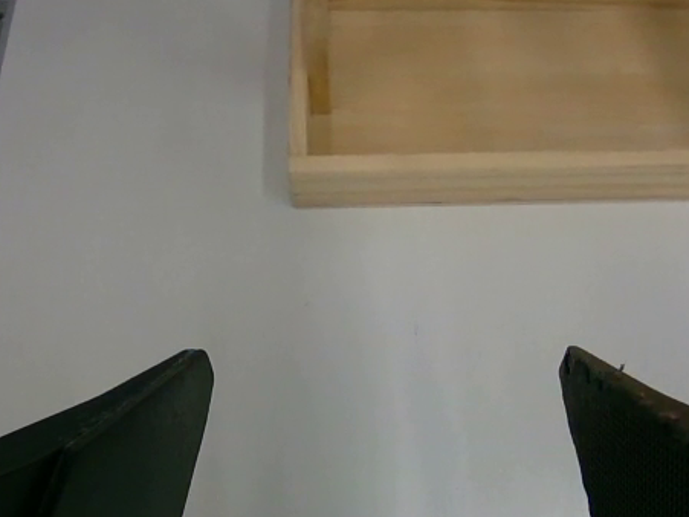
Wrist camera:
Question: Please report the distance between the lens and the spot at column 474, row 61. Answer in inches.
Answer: Around 22.0 inches.

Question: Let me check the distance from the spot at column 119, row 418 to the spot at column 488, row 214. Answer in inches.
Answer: 16.7 inches

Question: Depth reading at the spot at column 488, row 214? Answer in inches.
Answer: 19.3 inches, roughly.

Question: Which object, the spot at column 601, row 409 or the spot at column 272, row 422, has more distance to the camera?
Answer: the spot at column 272, row 422

